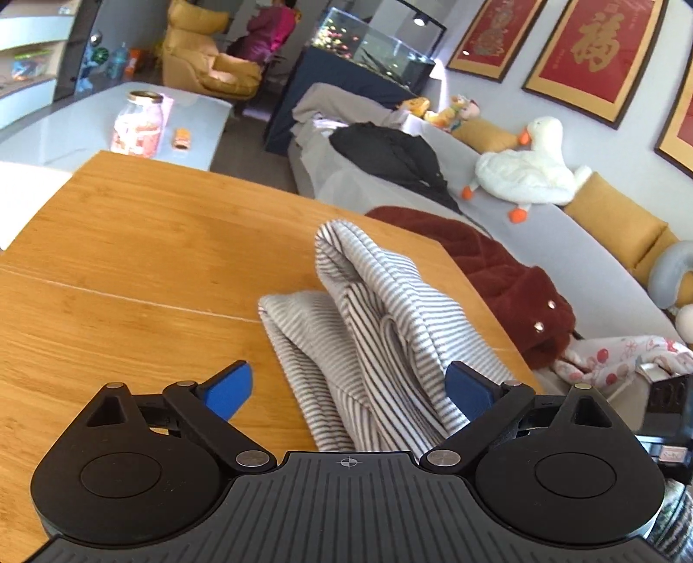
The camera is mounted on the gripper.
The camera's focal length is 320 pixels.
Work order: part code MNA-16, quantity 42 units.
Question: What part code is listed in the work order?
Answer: The part code listed is MNA-16.

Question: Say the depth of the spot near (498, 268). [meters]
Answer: around 0.576 m

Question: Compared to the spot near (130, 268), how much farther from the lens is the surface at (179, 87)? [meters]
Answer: around 1.384 m

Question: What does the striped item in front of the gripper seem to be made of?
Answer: It seems to be made of soft fabric.

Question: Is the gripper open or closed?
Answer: The gripper is open, with its two fingers spread apart.

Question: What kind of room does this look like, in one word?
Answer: Lounge

